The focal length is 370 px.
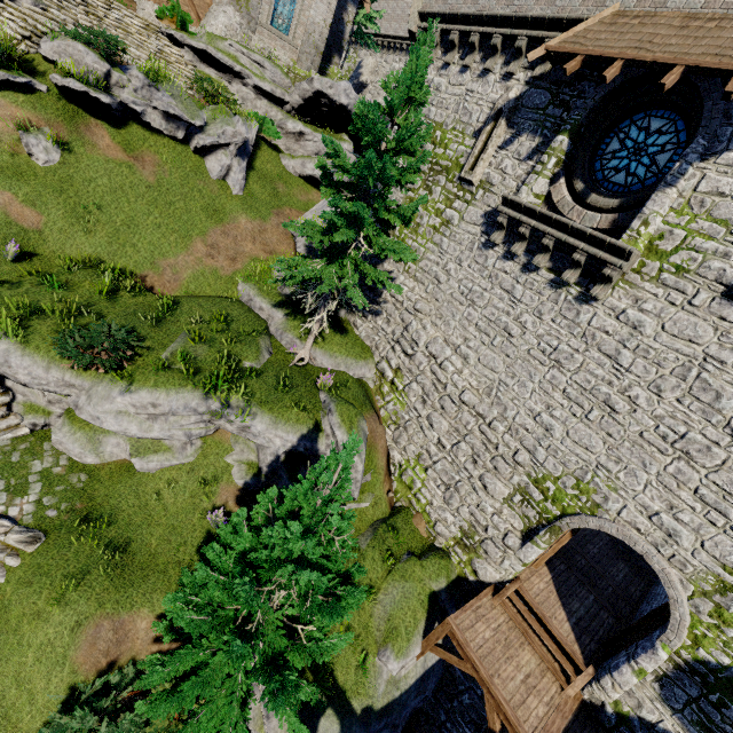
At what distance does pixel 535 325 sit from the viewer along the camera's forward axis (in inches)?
432

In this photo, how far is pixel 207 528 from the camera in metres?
10.5

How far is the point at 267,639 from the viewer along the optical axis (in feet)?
22.9

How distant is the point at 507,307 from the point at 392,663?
35.7ft

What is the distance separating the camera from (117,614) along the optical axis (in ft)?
27.9

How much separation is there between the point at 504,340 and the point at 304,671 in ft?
35.3

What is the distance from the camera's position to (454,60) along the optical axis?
516 inches

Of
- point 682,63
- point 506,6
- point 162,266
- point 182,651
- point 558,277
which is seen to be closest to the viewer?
point 182,651

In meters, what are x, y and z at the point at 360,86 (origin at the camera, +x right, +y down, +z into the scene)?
(-0.62, -27.43, 35.91)

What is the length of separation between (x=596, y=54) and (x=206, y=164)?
1594cm

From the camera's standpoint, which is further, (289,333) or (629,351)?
(289,333)

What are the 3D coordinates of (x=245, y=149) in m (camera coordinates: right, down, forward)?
(-6.19, -11.12, 18.78)

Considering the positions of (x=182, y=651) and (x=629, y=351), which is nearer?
(x=182, y=651)

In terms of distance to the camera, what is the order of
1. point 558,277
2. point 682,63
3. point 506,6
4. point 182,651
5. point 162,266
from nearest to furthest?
point 182,651 → point 682,63 → point 558,277 → point 506,6 → point 162,266

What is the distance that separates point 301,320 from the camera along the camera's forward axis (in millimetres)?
15102

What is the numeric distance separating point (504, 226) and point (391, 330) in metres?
5.55

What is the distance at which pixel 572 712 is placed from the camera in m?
9.28

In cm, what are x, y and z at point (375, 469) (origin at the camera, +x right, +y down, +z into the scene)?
(30, 363, 1296)

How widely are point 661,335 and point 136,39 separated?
88.0 ft

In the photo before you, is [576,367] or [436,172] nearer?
[576,367]

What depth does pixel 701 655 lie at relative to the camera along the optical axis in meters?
8.20

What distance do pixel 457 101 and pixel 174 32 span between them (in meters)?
17.4

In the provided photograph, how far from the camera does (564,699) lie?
9.48 m
